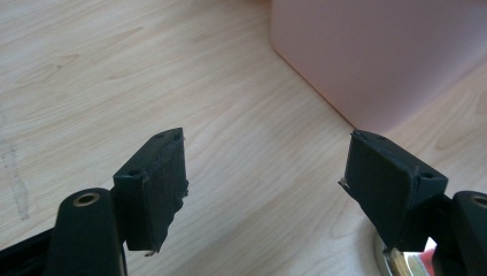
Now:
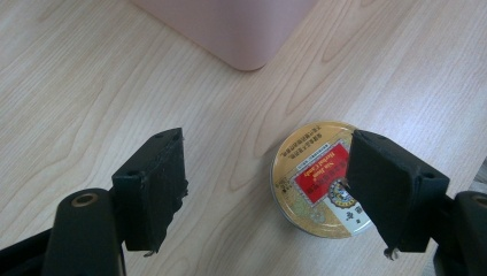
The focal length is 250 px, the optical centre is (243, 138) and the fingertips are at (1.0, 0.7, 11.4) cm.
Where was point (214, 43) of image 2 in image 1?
[343, 99]
